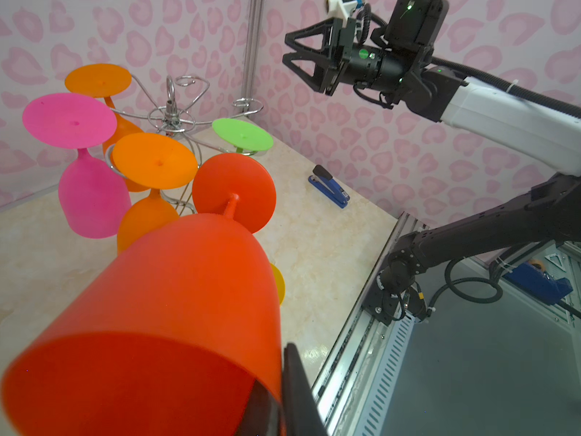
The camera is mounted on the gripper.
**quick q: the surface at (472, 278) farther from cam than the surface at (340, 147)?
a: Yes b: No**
b: No

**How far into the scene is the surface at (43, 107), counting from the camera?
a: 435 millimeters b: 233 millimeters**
b: 233 millimeters

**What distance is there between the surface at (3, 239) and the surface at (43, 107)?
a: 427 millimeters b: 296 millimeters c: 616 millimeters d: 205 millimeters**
a: 427 millimeters

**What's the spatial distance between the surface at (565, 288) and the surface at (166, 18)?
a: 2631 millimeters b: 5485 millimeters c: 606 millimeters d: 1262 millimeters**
d: 1262 millimeters

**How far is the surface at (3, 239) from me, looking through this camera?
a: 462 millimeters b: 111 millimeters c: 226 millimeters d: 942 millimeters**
a: 462 millimeters

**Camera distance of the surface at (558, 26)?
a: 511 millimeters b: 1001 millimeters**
a: 511 millimeters

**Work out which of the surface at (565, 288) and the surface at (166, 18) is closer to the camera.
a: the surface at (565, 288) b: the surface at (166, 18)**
b: the surface at (166, 18)

